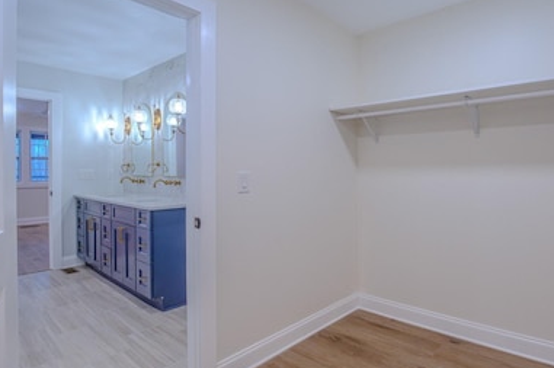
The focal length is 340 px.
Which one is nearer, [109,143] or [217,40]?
[217,40]

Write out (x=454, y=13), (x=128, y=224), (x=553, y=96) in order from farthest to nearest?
(x=128, y=224) → (x=454, y=13) → (x=553, y=96)

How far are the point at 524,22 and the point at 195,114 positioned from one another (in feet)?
6.97

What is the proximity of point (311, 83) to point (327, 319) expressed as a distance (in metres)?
1.82

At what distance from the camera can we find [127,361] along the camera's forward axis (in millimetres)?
2352

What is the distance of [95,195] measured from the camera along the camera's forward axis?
472 cm

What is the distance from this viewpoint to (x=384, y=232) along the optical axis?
8.91 feet

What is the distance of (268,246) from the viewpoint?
2.24 meters

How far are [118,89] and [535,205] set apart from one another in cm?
524

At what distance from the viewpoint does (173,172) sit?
13.6 feet

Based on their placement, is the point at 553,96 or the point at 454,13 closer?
the point at 553,96

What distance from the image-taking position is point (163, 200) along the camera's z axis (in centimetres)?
387

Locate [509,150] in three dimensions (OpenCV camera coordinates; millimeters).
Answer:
(1546, -223, 2004)

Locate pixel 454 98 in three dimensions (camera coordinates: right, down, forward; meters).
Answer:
(1.17, -0.56, 2.03)

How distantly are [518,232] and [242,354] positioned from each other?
6.22ft

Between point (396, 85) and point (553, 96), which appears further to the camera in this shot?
point (396, 85)

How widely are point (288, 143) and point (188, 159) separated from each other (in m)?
0.71

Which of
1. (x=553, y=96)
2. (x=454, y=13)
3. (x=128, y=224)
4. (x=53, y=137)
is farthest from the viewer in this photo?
(x=53, y=137)

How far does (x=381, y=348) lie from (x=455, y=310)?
0.62 metres

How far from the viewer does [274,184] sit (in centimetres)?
226

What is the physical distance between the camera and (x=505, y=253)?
2.05 metres

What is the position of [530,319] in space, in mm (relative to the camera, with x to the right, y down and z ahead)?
(1634, 869, 1957)

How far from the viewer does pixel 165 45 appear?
376 centimetres
